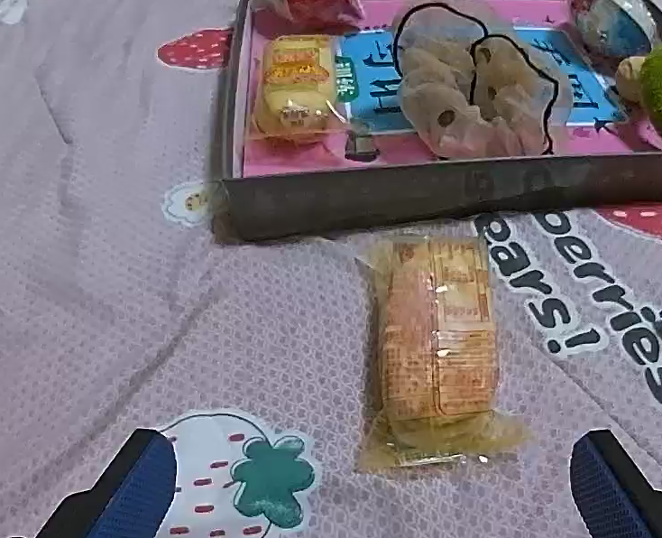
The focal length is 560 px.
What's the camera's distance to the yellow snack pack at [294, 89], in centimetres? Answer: about 27.5 cm
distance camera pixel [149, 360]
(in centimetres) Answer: about 20.7 cm
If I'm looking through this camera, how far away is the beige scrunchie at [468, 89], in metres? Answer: about 0.273 m
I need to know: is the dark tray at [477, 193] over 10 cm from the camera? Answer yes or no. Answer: yes
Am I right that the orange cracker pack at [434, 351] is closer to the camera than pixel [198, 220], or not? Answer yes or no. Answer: yes
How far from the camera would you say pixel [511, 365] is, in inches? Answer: about 7.9 in
